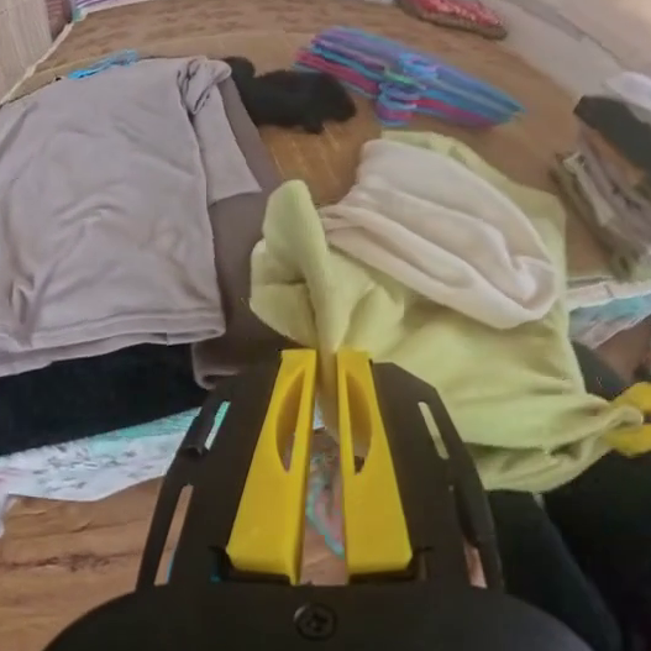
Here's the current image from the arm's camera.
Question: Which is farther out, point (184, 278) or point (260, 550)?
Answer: point (184, 278)

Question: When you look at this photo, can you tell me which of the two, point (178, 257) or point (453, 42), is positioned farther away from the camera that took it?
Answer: point (453, 42)

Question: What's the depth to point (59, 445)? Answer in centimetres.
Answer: 27.5 cm

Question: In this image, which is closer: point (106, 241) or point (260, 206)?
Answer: point (106, 241)

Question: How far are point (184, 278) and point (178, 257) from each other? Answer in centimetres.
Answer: 2.6 cm

